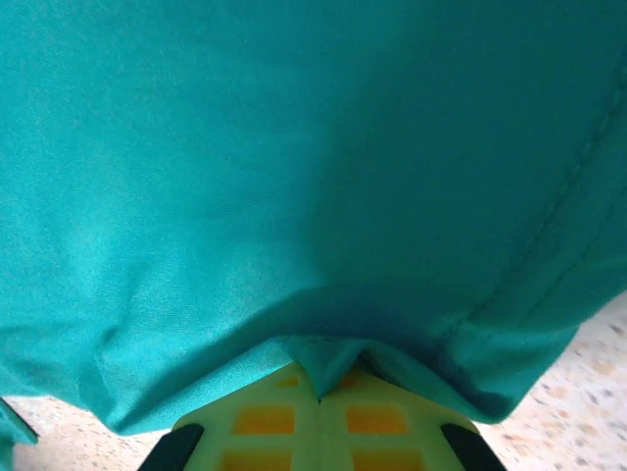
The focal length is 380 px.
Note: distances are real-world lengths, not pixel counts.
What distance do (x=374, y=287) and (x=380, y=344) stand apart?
0.043 ft

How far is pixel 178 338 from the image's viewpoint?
0.410 ft

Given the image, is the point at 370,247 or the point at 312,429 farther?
the point at 370,247

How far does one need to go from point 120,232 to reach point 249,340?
49 millimetres

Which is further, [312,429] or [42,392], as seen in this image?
[42,392]

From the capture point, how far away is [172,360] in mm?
133

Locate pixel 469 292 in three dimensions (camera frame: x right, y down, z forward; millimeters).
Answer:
(32, 11, 78)

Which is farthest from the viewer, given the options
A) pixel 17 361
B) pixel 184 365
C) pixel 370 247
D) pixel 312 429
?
pixel 17 361

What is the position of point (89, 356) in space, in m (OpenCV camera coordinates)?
(-0.096, 0.050, 0.162)

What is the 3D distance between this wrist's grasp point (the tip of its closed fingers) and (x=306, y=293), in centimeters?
2.2

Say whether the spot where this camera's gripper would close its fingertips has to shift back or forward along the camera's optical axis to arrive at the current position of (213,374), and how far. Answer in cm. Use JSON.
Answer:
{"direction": "forward", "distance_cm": 3.0}

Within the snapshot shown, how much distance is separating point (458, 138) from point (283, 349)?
6.7 centimetres

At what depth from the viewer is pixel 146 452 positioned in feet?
0.671

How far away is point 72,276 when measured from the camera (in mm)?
133

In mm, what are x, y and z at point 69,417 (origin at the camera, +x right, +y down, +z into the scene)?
(-145, 105, 223)

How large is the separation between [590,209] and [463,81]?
3.0cm

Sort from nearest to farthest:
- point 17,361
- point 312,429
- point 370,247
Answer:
point 312,429, point 370,247, point 17,361

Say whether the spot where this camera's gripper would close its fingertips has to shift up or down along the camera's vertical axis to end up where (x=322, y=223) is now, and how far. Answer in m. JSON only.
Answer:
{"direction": "up", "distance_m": 0.038}

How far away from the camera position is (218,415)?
0.216ft

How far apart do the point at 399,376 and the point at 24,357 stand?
186 millimetres

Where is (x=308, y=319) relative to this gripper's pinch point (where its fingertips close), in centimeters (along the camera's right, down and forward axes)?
(-0.3, -1.4, 0.5)

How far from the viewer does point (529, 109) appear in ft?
0.199

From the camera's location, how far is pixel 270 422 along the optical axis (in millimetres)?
70

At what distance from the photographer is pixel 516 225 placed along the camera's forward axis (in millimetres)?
69

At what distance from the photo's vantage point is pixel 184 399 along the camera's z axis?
0.133 m

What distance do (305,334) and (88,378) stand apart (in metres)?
0.125

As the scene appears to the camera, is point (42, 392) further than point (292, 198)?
Yes
